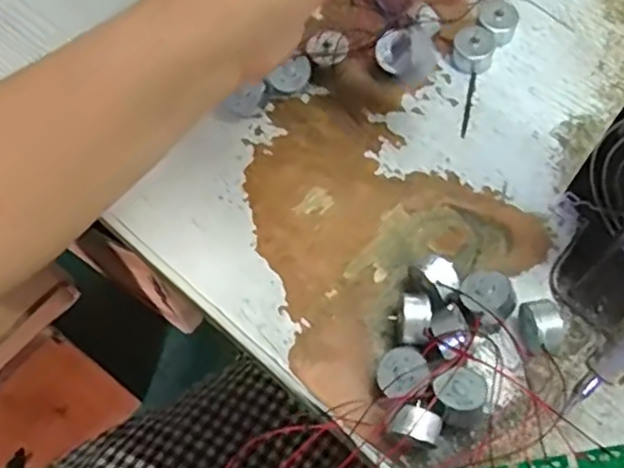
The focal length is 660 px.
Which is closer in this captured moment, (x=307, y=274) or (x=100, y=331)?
(x=307, y=274)

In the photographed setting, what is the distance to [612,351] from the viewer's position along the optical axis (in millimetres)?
212

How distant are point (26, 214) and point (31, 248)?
0.023m

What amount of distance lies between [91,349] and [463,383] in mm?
944

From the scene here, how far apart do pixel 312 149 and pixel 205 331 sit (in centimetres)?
71.1

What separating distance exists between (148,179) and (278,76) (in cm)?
8.8

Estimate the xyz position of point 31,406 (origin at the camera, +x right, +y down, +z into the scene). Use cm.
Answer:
(-33.3, 20.6, 80.8)

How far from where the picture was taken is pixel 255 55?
25.5 cm

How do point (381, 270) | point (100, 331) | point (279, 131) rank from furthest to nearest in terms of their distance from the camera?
point (100, 331) → point (279, 131) → point (381, 270)

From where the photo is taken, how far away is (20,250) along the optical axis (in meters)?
0.287

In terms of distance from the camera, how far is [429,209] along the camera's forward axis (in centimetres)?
33.8

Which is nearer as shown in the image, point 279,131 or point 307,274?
point 307,274

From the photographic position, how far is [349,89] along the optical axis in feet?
1.206

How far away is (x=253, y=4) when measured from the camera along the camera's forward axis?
23.1cm

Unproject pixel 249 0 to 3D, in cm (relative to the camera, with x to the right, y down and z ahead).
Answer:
(-2.1, -8.1, 23.0)

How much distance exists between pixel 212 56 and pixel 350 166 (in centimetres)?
12.4

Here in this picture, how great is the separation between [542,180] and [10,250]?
0.841 ft

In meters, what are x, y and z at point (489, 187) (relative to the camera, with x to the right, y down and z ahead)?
(0.093, -0.024, 0.341)

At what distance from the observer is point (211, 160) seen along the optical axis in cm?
35.5

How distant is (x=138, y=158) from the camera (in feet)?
0.908

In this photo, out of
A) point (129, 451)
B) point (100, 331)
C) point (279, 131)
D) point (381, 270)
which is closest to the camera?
point (381, 270)

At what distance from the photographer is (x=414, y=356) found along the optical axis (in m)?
0.288

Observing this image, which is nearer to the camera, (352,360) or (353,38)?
(352,360)
